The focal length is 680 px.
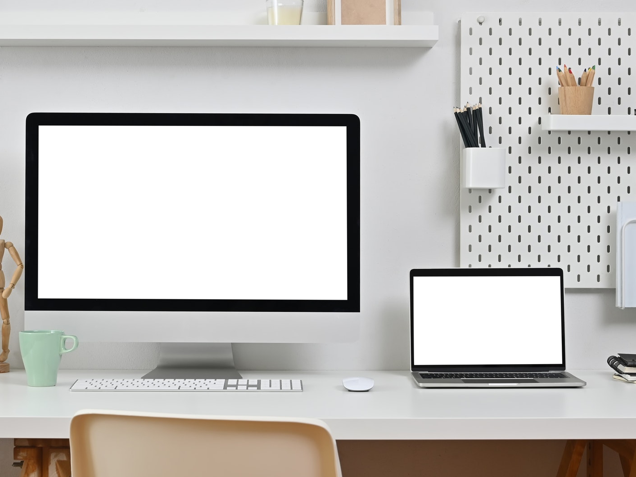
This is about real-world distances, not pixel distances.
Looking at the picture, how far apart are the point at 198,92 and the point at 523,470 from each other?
1.20 m

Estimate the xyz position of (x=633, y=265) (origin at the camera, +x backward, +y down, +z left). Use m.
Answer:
(-1.58, 0.06, -0.74)

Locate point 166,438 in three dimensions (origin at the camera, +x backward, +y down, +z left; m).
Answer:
(-0.82, 0.24, 0.18)

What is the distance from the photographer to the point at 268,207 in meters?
1.41

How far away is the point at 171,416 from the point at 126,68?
3.48ft

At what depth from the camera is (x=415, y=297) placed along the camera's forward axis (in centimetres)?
148

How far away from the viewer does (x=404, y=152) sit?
1.63 metres

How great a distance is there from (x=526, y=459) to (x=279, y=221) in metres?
0.84

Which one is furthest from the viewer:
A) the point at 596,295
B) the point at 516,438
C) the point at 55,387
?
the point at 596,295

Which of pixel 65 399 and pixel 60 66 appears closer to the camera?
pixel 65 399

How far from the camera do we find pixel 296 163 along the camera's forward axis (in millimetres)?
1413

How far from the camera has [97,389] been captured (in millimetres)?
1316

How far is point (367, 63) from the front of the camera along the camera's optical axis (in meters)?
1.62

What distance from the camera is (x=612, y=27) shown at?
5.29 ft

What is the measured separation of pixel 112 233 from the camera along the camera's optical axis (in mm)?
1412

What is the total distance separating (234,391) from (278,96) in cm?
72

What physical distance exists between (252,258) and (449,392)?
0.48 m

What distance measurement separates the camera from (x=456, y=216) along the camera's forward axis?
163cm

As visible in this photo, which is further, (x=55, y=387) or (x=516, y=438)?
(x=55, y=387)

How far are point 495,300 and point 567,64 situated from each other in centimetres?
61

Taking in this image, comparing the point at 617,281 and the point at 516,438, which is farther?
the point at 617,281

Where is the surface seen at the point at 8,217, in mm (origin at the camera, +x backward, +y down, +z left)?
(-1625, -50, 741)

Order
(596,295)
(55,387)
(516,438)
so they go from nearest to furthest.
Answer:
(516,438) < (55,387) < (596,295)
